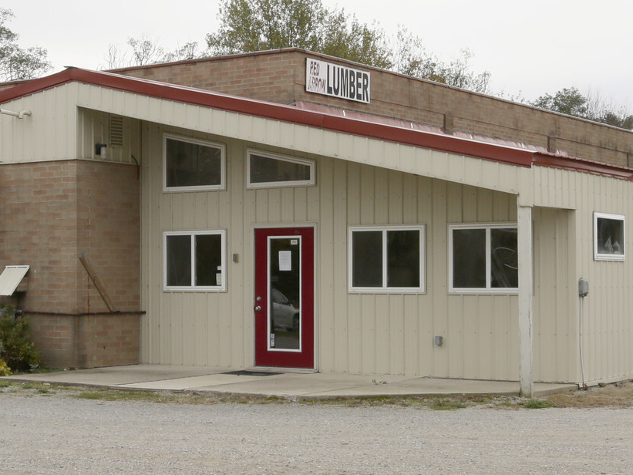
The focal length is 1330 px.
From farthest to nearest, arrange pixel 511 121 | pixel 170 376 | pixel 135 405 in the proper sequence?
pixel 511 121
pixel 170 376
pixel 135 405

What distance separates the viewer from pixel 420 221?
18.9 meters

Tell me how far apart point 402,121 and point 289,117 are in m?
8.80

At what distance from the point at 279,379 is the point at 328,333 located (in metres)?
1.35

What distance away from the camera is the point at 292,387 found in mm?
17586

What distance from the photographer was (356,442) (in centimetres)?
1259

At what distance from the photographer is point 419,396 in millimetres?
16333

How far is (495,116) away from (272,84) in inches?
307

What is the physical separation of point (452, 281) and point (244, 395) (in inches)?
141

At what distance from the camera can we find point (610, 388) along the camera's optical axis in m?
17.7

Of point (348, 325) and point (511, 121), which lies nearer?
point (348, 325)

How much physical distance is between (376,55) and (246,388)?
131 feet

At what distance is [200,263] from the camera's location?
2104cm

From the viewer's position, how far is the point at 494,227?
18.3 meters

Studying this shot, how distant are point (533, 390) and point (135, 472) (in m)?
7.29

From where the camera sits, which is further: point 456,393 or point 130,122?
point 130,122

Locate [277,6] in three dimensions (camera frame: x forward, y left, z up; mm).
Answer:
(54029, 1570, 9424)

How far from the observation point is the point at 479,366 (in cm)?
1839

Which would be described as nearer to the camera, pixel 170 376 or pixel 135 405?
pixel 135 405

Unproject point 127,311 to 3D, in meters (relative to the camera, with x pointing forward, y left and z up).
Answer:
(21.13, 3.01, -1.19)

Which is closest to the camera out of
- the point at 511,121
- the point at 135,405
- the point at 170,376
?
the point at 135,405

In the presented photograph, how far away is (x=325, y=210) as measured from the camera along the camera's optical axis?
19.8 m

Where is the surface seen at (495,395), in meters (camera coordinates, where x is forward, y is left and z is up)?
(16.34, -2.14, -1.90)
